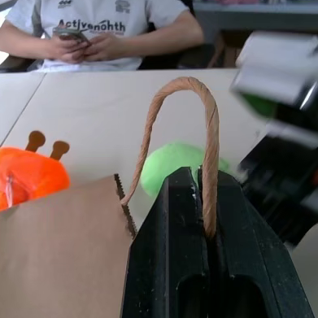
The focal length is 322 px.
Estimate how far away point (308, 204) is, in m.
0.17
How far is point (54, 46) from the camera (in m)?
0.93
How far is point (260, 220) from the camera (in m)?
0.07
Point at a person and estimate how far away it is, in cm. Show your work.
Location: (110, 10)
Endpoints: (6, 18), (193, 14)
Apparent span = sqrt((193 - 6)^2 + (18 - 14)^2) = 187 px
Actual span ≈ 61.3 cm
Distance = focal length * actual span / apparent span = 322 * 61.3 / 187 = 105.6 cm
